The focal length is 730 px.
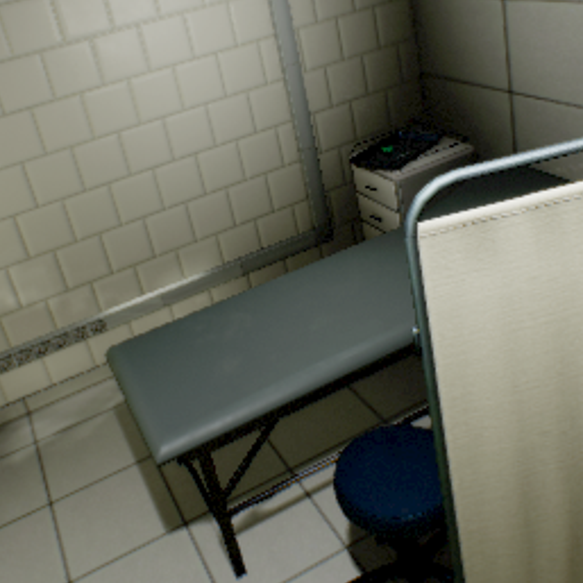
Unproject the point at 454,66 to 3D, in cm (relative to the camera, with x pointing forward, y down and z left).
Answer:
(403, -130, -93)

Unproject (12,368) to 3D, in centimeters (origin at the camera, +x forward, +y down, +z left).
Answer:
(390, 39, 149)

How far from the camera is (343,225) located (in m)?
4.55

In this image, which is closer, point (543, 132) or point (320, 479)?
point (320, 479)

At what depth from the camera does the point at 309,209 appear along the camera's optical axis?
439 cm

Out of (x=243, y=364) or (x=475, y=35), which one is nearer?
(x=243, y=364)

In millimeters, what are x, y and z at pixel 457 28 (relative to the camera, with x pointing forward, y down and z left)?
(3871, -1464, -910)

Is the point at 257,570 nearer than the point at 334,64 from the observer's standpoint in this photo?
Yes

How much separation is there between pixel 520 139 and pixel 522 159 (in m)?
2.62

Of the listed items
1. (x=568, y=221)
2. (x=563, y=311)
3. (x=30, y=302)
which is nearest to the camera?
(x=568, y=221)

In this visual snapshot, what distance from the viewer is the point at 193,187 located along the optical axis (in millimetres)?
4005

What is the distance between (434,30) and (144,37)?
1.67 meters

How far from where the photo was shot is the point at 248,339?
2.95 meters

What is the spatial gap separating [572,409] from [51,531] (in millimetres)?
2464

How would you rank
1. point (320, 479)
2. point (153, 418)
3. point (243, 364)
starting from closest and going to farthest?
point (153, 418)
point (243, 364)
point (320, 479)

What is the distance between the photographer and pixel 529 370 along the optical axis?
160 centimetres

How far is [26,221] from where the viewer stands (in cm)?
367

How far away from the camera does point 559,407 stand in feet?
5.45

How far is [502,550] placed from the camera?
1.86 metres

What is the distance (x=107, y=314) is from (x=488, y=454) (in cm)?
275

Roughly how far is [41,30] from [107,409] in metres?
1.99

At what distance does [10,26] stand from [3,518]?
2.28 meters

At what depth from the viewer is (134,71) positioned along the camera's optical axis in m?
3.61
